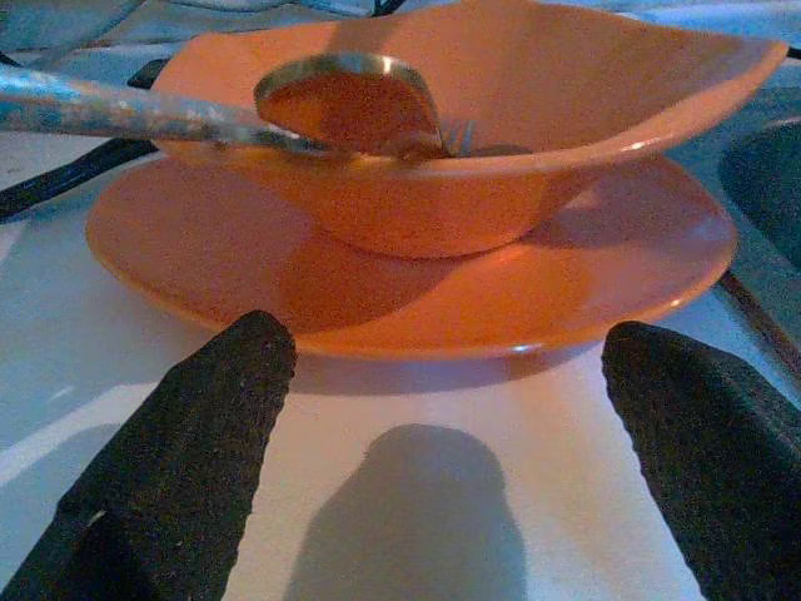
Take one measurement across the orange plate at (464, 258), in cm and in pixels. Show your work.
Real size ≈ 19.3 cm
Opposite edges: (99, 261), (731, 256)
Apparent size = √((731 − 99)² + (261 − 256)²) = 632 px
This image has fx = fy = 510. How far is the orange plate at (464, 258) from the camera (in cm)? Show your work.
Depth = focal length × real size / apparent size = 510 × 19.3 / 632 = 15.6 cm
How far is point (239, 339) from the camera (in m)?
0.088
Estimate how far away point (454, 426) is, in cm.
12.8
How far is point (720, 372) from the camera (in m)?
0.071
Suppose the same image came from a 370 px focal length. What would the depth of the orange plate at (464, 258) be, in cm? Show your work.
Depth = focal length × real size / apparent size = 370 × 19.3 / 632 = 11.3 cm
